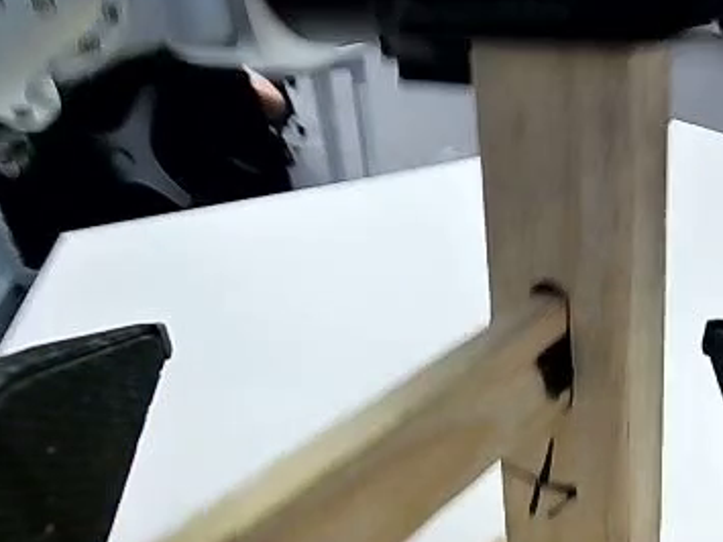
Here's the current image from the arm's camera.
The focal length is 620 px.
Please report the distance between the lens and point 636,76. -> 11.2 cm
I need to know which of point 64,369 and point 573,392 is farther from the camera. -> point 573,392
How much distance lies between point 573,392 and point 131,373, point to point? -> 9.7 cm
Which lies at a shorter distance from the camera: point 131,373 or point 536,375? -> point 131,373
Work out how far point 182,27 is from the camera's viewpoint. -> 19.9 cm
